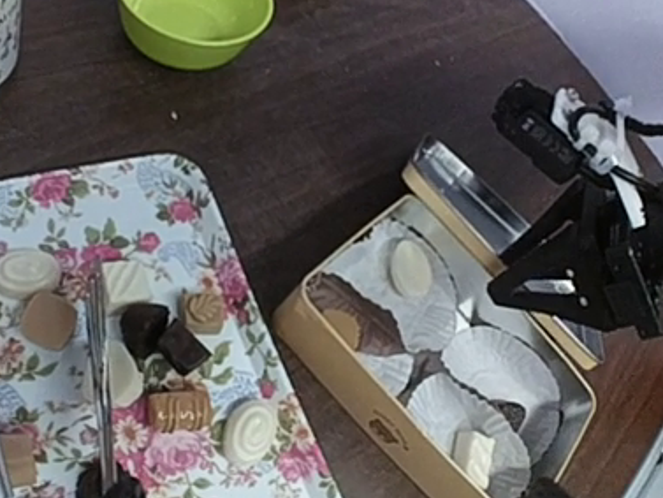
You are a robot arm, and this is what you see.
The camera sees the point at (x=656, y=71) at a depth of 25.6 inches.
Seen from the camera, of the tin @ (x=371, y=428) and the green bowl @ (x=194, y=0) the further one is the green bowl.
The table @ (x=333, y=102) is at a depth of 17.6 inches.
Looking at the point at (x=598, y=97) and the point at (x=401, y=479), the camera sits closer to the point at (x=401, y=479).
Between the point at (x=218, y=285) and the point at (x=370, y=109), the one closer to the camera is the point at (x=218, y=285).
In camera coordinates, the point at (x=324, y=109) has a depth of 17.3 inches.
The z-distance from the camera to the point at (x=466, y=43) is 22.4 inches.
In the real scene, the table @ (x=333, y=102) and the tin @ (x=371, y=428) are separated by 9.7 inches, point to point.
